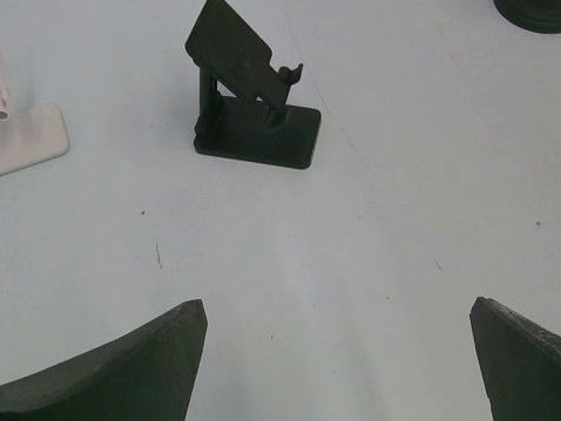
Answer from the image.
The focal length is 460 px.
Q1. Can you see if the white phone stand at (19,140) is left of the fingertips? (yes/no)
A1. yes

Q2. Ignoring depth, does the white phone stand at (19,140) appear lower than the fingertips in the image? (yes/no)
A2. No.

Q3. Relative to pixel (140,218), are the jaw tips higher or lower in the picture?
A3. In the picture, the jaw tips appear lower than pixel (140,218).

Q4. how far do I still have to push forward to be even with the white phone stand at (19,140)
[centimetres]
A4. Looks like 28.2 cm.

